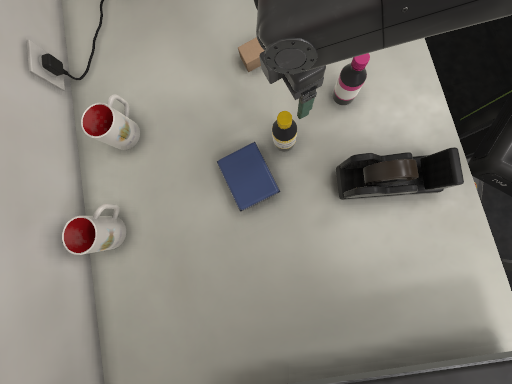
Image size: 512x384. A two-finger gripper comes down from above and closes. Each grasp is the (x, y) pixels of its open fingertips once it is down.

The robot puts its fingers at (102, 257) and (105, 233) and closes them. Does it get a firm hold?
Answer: No

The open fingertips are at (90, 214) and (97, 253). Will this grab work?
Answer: Yes

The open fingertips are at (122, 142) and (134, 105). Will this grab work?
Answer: No

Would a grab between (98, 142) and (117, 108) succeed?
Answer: Yes

